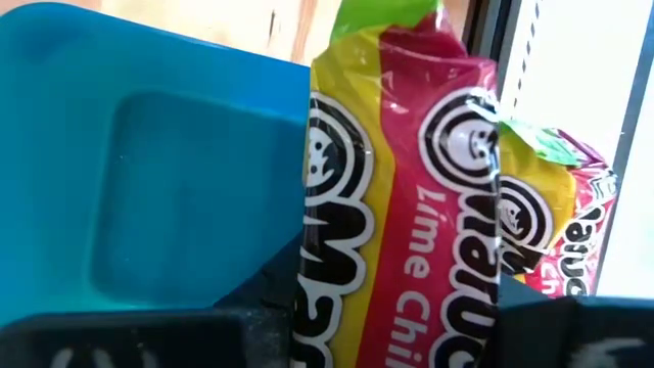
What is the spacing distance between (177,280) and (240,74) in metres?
0.10

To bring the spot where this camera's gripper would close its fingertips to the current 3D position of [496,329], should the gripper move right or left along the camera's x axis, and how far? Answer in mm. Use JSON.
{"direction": "right", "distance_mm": 17}

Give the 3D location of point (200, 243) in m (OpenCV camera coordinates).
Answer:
(-0.061, 0.027, 0.151)

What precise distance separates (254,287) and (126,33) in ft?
0.43

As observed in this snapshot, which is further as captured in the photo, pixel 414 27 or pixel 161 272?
pixel 161 272

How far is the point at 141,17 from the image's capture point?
151 millimetres

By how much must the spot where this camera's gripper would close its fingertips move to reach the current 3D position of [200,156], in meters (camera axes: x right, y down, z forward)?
(-0.072, -0.031, 0.043)

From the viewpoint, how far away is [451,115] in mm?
68

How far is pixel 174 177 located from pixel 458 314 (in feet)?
0.44

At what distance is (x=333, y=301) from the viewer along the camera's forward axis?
0.07 meters

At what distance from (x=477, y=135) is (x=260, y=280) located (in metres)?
0.05

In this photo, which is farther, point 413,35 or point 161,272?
point 161,272

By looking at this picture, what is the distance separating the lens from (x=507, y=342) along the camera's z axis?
0.173 ft

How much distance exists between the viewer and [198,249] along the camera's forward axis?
0.15 meters

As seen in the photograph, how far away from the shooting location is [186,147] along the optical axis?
0.496 feet

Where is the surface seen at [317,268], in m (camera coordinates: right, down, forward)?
(-0.003, 0.017, 0.066)

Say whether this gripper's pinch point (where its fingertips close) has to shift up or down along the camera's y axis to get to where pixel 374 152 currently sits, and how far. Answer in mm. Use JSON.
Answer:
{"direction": "up", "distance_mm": 25}

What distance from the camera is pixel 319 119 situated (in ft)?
0.24

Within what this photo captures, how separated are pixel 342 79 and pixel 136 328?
0.06 meters

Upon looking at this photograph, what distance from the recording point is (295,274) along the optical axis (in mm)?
71

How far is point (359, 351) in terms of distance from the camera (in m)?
0.06

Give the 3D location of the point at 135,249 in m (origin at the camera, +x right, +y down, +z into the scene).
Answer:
(-0.088, 0.029, 0.146)

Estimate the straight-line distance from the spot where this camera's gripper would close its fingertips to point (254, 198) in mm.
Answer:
66

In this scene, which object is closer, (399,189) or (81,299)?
(399,189)
